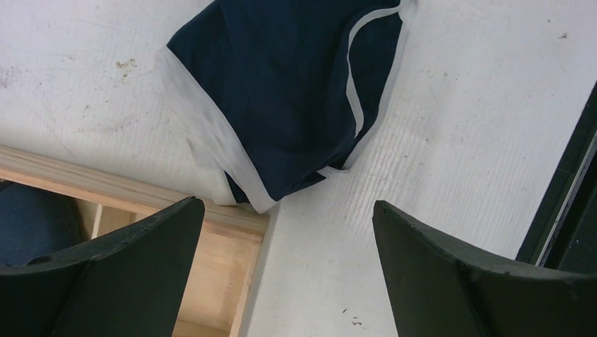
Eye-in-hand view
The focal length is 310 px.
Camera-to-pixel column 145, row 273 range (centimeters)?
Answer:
9.5
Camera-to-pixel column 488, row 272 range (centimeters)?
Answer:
6.2
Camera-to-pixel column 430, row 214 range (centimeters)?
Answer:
25.1
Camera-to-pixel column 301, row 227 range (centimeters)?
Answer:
25.5
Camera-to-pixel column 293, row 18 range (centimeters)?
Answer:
21.8
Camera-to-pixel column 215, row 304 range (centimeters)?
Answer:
26.2
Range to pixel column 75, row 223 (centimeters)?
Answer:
23.7
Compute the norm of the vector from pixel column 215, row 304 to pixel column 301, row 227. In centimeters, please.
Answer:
10.1
